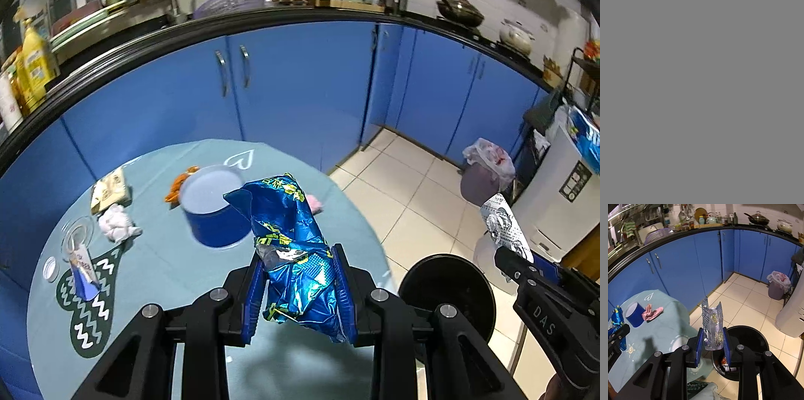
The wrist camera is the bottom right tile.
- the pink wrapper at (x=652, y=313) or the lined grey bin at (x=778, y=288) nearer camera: pink wrapper
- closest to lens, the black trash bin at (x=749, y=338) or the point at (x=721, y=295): black trash bin at (x=749, y=338)
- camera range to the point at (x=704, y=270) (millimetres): 891
